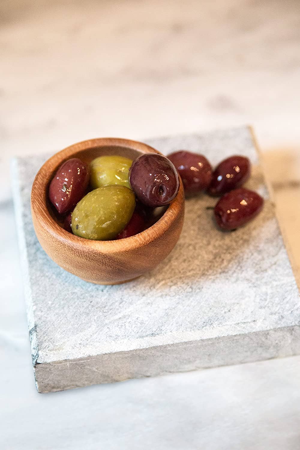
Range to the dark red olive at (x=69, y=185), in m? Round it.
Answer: 0.37m
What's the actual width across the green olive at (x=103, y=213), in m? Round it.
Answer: 0.02m
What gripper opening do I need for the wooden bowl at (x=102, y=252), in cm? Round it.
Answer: 6cm
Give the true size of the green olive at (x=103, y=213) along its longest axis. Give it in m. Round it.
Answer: 0.03m
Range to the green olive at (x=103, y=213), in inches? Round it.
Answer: 14in
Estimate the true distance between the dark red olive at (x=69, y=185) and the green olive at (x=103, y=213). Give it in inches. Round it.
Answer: 1in
